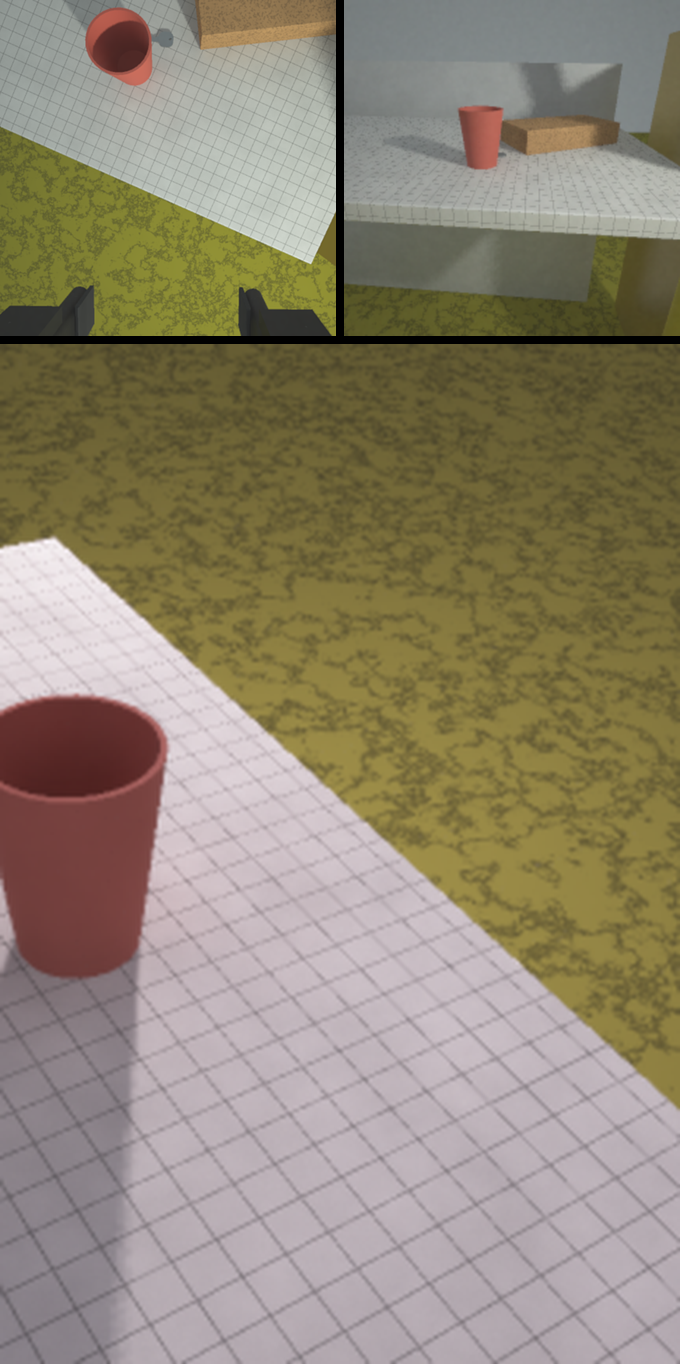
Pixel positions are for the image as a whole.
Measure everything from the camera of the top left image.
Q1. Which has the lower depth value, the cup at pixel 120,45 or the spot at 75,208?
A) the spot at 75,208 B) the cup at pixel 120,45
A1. B

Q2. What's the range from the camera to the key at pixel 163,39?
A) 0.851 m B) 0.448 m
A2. B

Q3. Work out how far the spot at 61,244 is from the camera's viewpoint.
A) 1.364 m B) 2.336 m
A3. A

